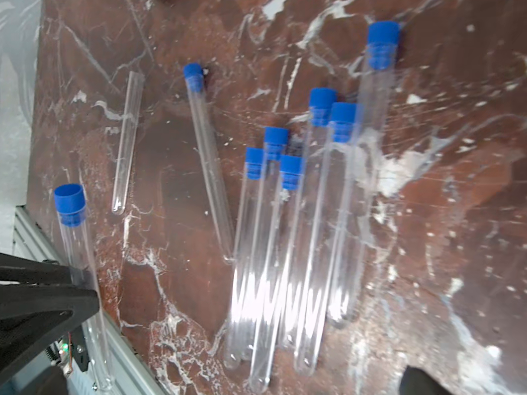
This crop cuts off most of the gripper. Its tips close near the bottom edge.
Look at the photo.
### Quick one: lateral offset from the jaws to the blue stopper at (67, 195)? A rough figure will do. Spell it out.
four inches left

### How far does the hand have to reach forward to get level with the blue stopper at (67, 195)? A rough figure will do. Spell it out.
four inches

